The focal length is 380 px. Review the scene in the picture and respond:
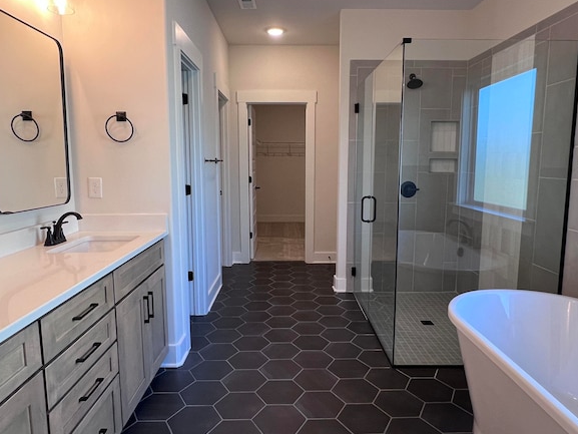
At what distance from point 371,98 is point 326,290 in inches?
76.9

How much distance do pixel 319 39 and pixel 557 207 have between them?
3104 mm

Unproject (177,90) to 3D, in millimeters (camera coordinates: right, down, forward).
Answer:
(-718, -817, 2437)

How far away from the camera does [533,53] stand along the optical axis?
8.44 ft

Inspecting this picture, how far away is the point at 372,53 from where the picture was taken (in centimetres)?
356

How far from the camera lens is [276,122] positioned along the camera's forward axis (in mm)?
7816

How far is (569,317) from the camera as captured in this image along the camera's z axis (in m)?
1.87

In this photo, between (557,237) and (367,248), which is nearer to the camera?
(557,237)

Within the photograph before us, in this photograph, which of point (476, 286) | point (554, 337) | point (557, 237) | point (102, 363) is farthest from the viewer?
point (476, 286)

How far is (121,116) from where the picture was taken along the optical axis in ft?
7.35

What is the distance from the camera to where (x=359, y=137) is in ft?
12.1

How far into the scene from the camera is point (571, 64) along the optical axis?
7.29 ft

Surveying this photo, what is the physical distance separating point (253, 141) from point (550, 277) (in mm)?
3766

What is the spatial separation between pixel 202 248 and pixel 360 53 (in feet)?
7.66

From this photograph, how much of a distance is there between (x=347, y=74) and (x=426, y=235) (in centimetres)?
170

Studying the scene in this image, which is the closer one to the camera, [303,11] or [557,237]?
[557,237]

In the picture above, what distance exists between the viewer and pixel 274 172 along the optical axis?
316 inches

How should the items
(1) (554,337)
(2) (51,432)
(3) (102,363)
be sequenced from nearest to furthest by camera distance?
(2) (51,432) → (3) (102,363) → (1) (554,337)

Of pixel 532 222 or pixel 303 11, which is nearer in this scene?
pixel 532 222

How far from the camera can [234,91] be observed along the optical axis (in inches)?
183

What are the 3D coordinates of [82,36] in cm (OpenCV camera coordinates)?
(-121, -106, 221)

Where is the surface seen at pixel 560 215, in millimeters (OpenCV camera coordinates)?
(1729, -7, 2366)

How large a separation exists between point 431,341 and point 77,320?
239cm
